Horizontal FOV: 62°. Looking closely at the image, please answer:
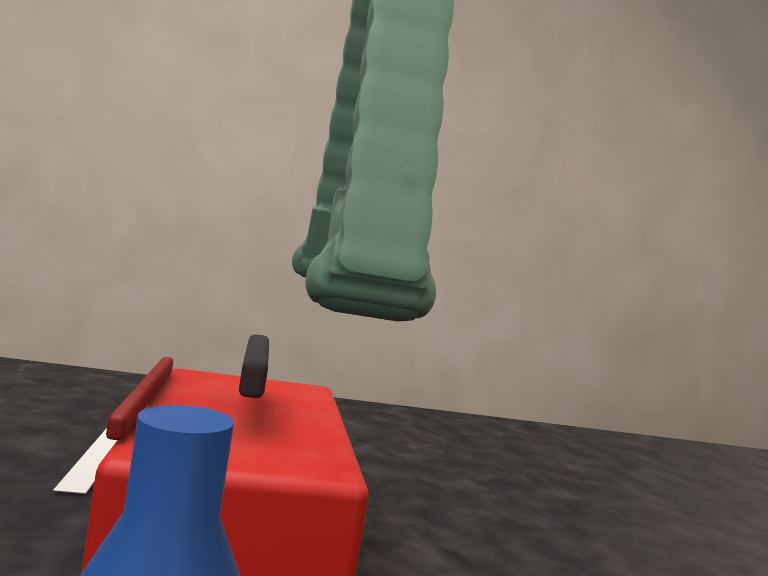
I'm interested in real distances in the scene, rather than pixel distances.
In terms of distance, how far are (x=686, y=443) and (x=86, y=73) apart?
2.442 meters

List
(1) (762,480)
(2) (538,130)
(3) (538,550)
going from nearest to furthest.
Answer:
1. (3) (538,550)
2. (1) (762,480)
3. (2) (538,130)

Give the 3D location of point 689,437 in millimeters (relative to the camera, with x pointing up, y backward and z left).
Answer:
(-726, -3081, -1484)

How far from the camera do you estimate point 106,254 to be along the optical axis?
2.558m

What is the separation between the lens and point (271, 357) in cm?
270.5

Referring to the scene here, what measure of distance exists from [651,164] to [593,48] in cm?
59.0

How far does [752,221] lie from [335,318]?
6.725 feet

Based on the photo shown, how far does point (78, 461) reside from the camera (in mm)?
682

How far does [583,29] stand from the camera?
2.821 m

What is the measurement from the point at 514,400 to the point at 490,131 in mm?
1217

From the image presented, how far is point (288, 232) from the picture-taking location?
2674 mm

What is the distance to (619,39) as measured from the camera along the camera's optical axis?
285.3 centimetres

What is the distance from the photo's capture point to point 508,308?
112.94 inches

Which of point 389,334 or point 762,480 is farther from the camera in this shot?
point 389,334

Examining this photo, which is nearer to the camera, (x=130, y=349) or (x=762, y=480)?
(x=762, y=480)

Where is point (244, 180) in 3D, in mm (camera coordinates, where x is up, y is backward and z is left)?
(445, -2626, 577)

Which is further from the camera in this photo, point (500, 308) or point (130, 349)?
point (500, 308)

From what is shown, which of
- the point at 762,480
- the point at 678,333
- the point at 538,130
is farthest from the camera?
the point at 678,333

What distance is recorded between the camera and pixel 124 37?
2503 millimetres

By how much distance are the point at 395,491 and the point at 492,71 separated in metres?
2.377

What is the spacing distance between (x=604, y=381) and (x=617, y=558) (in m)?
2.442

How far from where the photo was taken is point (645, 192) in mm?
2936

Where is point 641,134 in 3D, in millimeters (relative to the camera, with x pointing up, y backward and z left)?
(704, -2909, -1180)
